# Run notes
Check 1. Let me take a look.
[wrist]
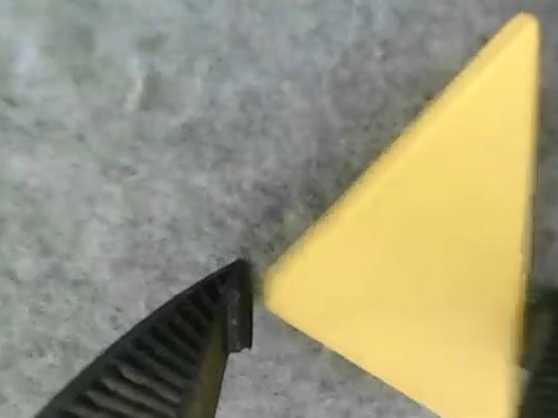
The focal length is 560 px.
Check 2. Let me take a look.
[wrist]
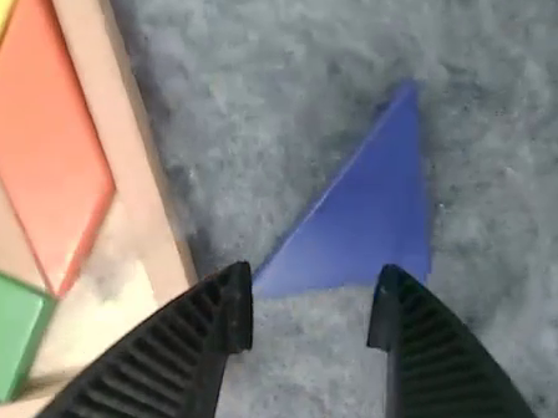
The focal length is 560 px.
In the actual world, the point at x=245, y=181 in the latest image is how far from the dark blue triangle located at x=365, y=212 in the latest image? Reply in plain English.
It comes to 1.2 inches.
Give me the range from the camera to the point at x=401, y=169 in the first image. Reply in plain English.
It's about 3.8 inches away.
